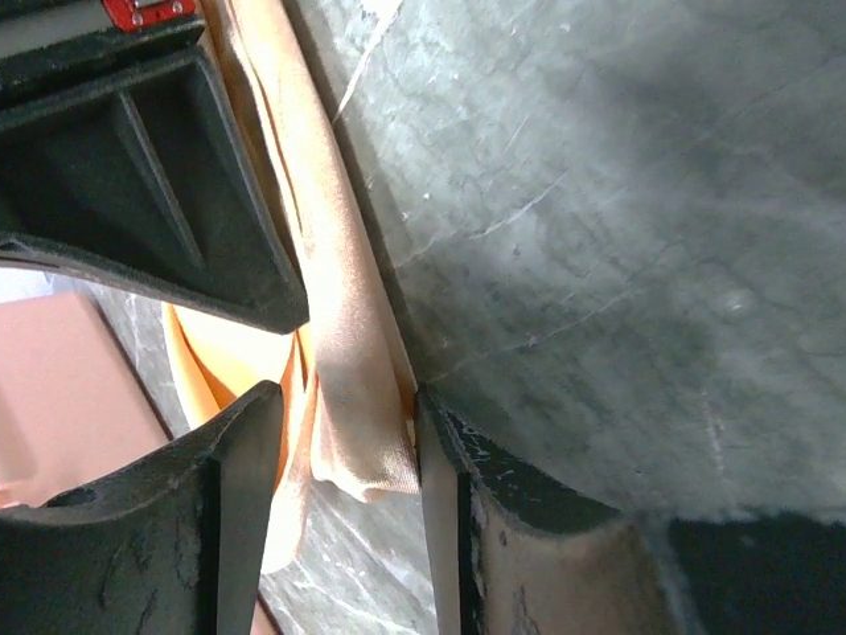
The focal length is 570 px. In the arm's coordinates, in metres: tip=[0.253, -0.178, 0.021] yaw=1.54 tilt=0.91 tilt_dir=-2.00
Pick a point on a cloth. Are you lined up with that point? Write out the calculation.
Cloth: at (337, 364)
Where the gripper would land if lowered vertically: (375, 374)
Error right in the image ≈ -0.012 m
Error up in the image ≈ -0.001 m
Image right, in the arm's axes = (cos(yaw), sin(yaw)) = (cos(1.54), sin(1.54)) = (0.031, 1.000)
Image up, in the arm's axes = (-sin(yaw), cos(yaw)) = (-1.000, 0.031)
Move = error right · image right + error up · image up = -0.012 · (0.031, 1.000) + (-0.001) · (-1.000, 0.031) = (0.001, -0.012) m
Goal = tip + move = (0.253, -0.178) + (0.001, -0.012) = (0.254, -0.190) m
Distance to move = √(0.001² + (-0.012)²) = 0.012 m
Lined up (within 0.02 m)? 0.012 < 0.02, so yes
